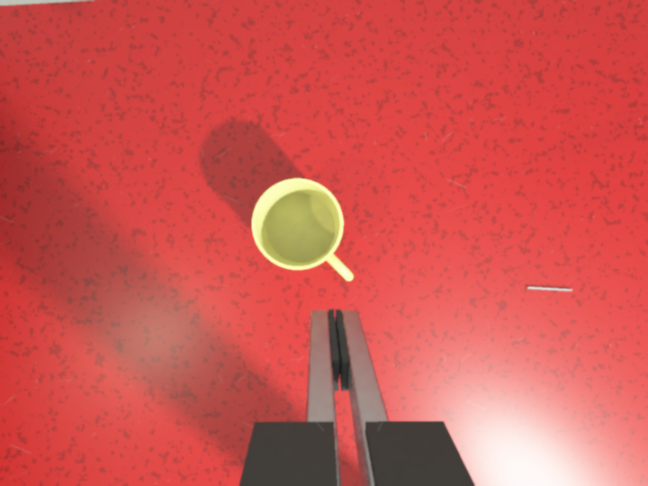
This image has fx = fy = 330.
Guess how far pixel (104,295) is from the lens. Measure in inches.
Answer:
15.5 inches
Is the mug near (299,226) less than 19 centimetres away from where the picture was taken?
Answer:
No
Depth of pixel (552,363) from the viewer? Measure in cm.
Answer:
41.0 centimetres
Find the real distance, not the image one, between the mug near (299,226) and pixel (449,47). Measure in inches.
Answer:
11.5 inches
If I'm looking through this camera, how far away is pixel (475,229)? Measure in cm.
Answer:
40.9 centimetres
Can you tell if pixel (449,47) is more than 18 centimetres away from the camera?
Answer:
Yes
